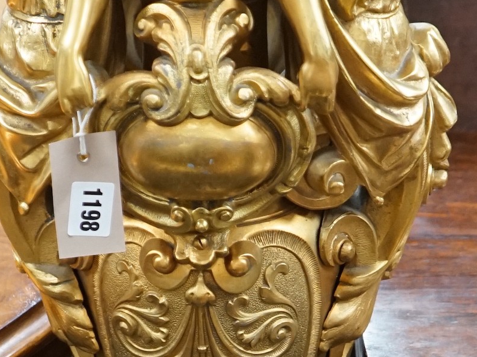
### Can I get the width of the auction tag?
Around 3.5 centimeters across.

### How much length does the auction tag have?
7.4 centimeters end to end.

